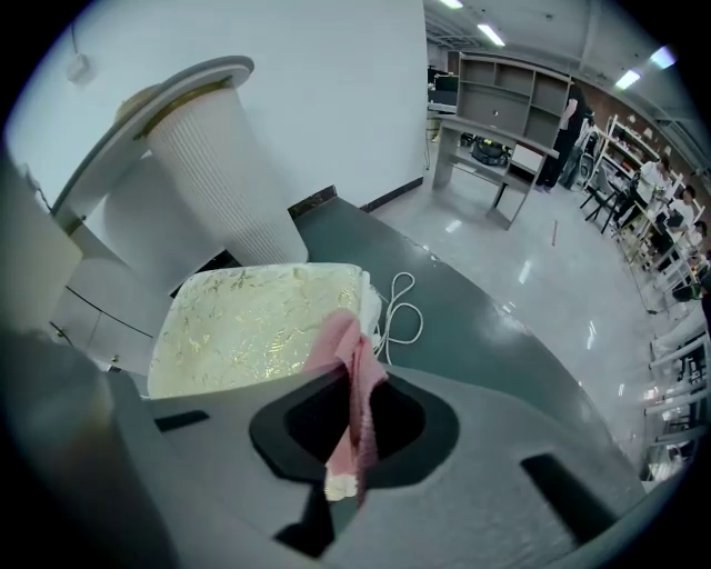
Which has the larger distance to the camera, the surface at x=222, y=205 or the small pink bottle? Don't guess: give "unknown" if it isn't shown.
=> unknown
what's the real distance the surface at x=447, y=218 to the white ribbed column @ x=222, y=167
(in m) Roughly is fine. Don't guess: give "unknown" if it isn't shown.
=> My estimate is 1.52 meters.
